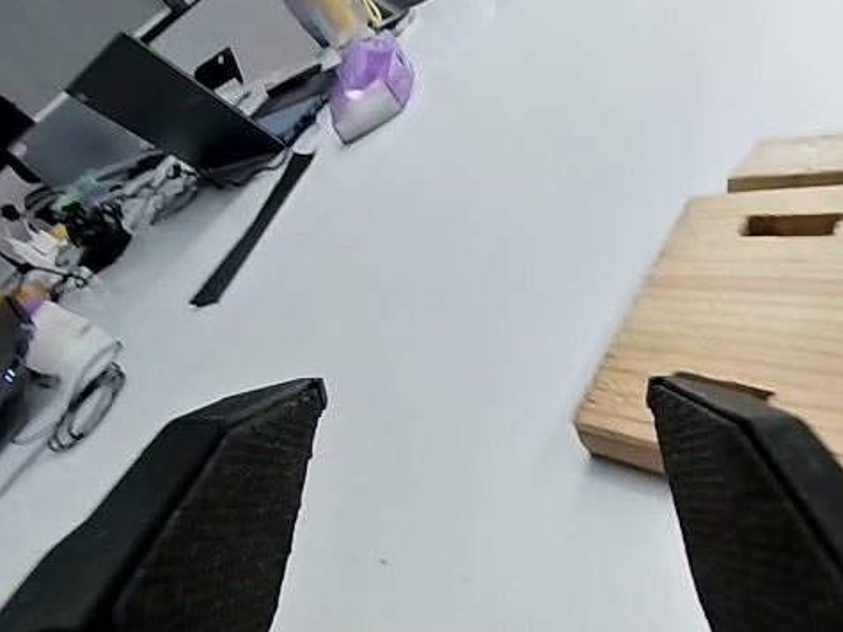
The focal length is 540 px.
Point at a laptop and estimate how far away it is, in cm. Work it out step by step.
Position in the image: (236, 142)
Edge pixels: (73, 83), (293, 138)
Apparent size = √((293 − 73)² + (138 − 83)²) = 227 px
Physical size ≈ 33.7 cm
Distance from the camera = focal length × physical size ÷ apparent size = 540 × 33.7 ÷ 227 = 80.2 cm
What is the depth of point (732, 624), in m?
0.07
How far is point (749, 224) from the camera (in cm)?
23.9
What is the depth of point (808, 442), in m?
0.07
